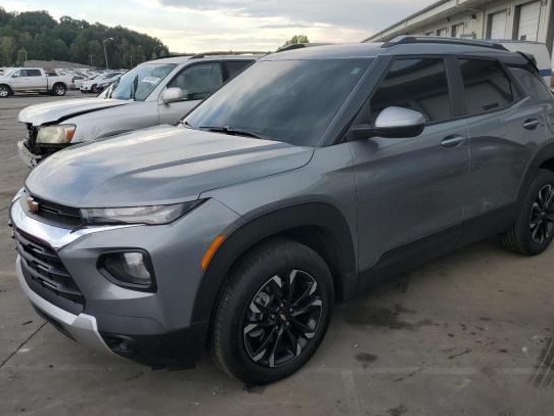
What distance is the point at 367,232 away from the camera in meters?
3.11

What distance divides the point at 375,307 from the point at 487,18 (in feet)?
74.2

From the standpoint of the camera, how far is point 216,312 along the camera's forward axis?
101 inches

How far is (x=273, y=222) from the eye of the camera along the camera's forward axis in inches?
104

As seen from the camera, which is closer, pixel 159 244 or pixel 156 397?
pixel 159 244

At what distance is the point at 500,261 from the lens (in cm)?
458

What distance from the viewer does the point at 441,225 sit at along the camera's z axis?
3566mm

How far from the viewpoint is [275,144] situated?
118 inches

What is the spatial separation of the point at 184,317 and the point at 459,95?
2.55 meters

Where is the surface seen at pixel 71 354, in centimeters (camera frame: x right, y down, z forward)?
(-128, 91, 329)

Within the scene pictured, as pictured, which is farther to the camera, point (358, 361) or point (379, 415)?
point (358, 361)

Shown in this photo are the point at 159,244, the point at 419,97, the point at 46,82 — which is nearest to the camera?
the point at 159,244

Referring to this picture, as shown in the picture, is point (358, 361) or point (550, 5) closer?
point (358, 361)

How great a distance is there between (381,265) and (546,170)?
2161 millimetres

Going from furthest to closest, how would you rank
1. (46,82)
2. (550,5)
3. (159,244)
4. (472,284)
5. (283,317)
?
(46,82) > (550,5) > (472,284) > (283,317) > (159,244)

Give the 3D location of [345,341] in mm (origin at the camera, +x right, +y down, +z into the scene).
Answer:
(445, 861, 3343)

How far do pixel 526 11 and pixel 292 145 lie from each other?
1952 cm

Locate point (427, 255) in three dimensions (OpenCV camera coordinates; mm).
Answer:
(1042, 325, 3574)

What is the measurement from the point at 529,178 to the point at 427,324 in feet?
5.41

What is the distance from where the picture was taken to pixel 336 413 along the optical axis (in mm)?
2663

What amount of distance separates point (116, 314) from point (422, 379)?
1706 mm

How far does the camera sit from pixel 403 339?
3.34 m

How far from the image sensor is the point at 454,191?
3.59m
